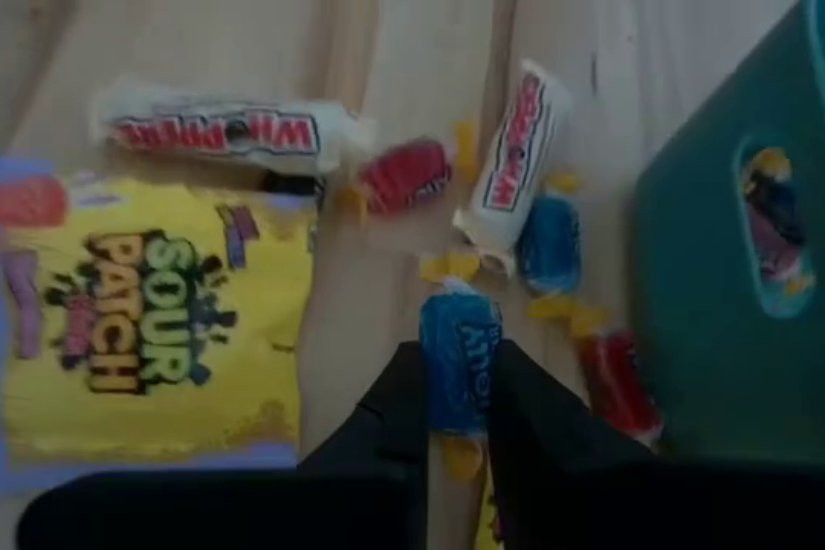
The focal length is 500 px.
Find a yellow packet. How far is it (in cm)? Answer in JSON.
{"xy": [168, 277], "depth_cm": 11.9}
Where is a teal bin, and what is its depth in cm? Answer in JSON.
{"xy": [758, 342], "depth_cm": 11.5}
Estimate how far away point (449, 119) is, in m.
0.176
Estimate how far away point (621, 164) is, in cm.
19.1
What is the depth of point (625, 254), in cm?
17.7
